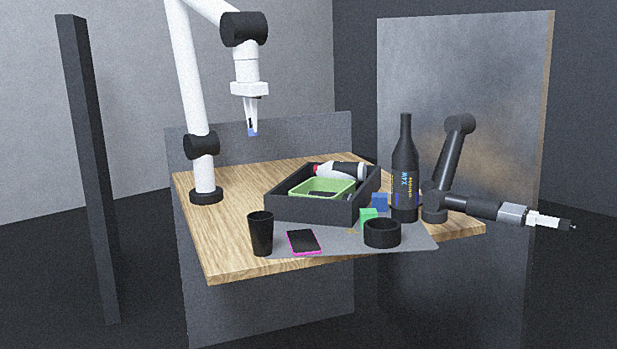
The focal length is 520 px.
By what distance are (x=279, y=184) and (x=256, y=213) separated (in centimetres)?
29.7

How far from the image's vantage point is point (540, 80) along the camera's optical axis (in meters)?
1.34

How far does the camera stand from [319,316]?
95.60 inches

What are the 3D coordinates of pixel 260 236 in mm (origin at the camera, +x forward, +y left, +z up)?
(1236, 114, -147)

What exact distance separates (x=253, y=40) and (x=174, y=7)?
464 mm

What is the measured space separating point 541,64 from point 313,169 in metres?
0.76

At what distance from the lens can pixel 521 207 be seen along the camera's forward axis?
3.883ft

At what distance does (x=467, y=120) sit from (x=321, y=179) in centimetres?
53.1

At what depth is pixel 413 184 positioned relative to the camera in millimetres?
1399

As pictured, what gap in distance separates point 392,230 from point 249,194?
2.059ft

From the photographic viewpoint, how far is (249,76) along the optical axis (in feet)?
4.16

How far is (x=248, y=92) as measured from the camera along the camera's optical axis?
1249 mm

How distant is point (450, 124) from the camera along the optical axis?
1.30 m

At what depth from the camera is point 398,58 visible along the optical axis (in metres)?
2.04

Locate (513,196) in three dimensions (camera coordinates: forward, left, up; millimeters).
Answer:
(1501, -597, -65)

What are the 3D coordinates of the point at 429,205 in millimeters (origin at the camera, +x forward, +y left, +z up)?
(1255, -294, -75)

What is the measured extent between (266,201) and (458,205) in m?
0.54

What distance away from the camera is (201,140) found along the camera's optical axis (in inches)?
63.15
